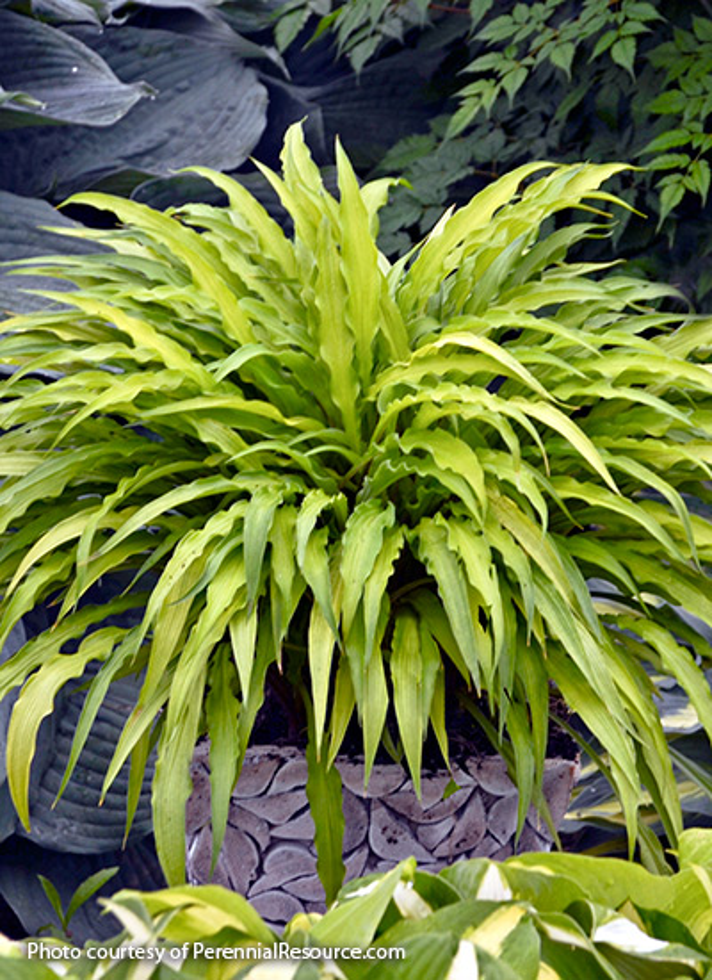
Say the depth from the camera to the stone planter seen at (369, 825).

Roughly 130.3 cm from the viewpoint.

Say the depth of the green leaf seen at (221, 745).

Roughly 122.0 cm from the viewpoint.

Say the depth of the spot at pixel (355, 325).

Roughly 132.1 cm from the viewpoint.

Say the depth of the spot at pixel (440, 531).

Roughly 124.9 cm from the viewpoint.

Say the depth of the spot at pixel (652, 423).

Roughly 132.9 cm from the viewpoint.

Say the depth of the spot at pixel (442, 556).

Roughly 122.1 cm from the viewpoint.

